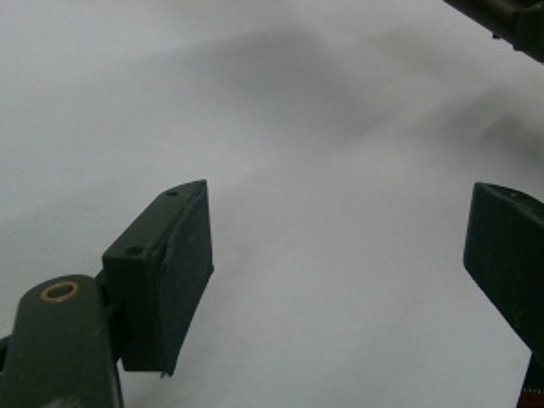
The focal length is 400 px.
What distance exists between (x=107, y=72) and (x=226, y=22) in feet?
0.281

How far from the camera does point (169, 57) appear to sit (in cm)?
20.1

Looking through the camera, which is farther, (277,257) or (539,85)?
(539,85)

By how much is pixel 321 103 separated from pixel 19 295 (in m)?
0.177

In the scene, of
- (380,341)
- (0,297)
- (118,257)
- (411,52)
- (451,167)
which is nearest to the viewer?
(118,257)

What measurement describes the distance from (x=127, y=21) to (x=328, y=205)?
136 mm

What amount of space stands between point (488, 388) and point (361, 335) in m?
0.075

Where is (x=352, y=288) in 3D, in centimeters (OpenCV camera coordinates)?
(3.7, 3.9, 18.0)

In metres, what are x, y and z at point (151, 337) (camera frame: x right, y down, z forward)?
(-0.022, 0.024, 0.074)

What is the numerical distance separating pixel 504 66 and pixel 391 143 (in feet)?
0.774

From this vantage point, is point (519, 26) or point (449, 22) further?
point (449, 22)

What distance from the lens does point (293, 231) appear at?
0.182 metres

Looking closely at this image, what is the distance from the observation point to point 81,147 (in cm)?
15.9

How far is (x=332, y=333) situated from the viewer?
0.165m

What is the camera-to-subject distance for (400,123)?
26.2 centimetres

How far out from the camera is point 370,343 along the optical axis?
0.170 metres

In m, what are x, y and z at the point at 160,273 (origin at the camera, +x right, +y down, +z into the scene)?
(-0.020, 0.012, 0.073)

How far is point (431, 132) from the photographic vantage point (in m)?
0.273

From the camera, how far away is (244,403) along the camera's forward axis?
138 millimetres

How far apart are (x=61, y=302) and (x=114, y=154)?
105mm

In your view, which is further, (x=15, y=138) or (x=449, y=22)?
(x=449, y=22)

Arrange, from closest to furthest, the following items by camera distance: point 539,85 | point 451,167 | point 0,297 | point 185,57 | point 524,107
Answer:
point 0,297 → point 185,57 → point 451,167 → point 524,107 → point 539,85

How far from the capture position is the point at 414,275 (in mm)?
201
